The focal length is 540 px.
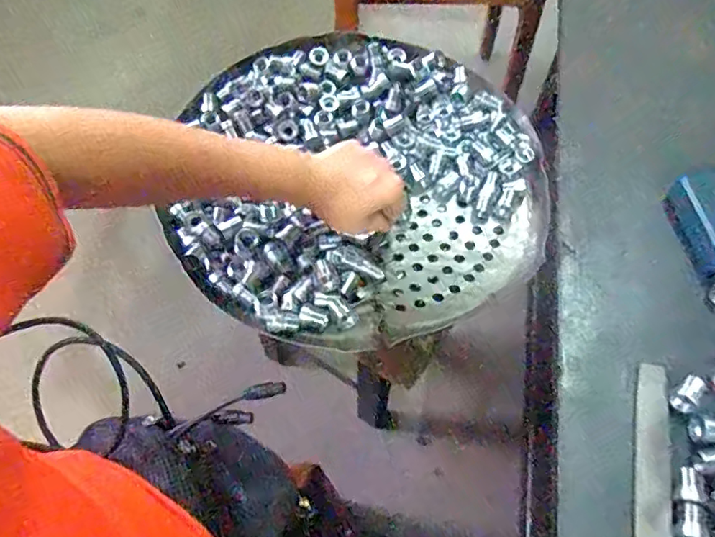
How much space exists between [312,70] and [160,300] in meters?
0.65

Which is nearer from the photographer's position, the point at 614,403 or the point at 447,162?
the point at 614,403

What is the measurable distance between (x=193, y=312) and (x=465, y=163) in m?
0.70

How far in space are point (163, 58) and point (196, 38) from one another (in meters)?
0.04

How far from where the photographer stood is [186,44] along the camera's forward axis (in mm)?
551

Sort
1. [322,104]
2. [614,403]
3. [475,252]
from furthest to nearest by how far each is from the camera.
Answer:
[322,104] > [475,252] > [614,403]

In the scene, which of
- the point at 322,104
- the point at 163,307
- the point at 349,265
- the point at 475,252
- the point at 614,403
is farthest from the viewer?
the point at 163,307

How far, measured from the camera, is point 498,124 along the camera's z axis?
57.9cm

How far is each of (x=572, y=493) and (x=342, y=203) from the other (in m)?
0.28

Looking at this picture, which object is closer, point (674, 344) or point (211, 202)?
point (674, 344)

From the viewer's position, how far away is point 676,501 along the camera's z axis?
14.33 inches

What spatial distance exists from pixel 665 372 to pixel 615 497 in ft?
0.34

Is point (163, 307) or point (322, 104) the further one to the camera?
point (163, 307)

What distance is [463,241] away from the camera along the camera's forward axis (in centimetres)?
54.9

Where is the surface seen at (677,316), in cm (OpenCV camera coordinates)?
(26.0, 3.9, 44.3)

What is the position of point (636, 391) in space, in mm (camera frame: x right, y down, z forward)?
(211, 92, 410)

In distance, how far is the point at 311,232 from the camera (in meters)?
0.51

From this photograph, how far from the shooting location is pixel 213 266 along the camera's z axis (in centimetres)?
49.0

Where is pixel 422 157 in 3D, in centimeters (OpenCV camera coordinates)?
(6.9, -11.9, 58.0)

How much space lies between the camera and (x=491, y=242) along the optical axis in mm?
542

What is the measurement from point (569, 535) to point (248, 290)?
31.0cm

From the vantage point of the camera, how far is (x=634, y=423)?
0.40 meters

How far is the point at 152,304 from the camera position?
3.543 feet
